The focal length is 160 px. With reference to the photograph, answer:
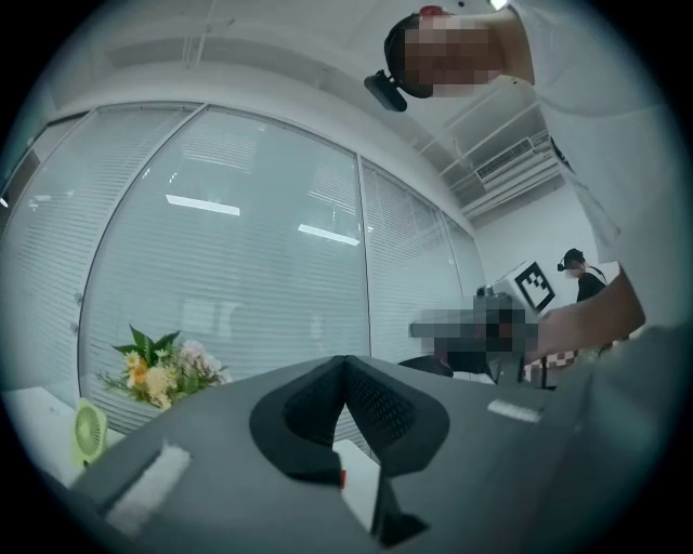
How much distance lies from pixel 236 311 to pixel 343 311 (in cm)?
38.6

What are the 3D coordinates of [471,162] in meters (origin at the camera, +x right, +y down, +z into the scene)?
(1.899, -1.741, 1.827)

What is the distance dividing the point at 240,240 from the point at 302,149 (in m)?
0.678

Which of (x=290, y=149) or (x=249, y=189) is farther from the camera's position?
(x=290, y=149)

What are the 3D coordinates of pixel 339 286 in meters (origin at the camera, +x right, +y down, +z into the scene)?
(-0.031, 0.040, 0.663)

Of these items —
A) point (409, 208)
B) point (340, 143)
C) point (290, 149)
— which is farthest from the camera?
point (409, 208)

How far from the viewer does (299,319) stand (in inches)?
21.51

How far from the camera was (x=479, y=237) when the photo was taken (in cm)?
216.4

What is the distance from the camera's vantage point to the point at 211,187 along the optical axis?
0.482m

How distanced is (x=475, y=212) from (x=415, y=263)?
2.101 meters

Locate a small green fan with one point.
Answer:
(88, 426)

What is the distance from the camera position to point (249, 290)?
19.13 inches

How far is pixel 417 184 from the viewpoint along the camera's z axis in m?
1.459

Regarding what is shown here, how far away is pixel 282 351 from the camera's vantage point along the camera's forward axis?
48.8cm

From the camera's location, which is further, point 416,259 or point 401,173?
point 401,173

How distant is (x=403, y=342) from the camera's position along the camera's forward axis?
757 millimetres

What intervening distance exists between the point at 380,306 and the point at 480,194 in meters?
2.811

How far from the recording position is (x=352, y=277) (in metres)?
0.709
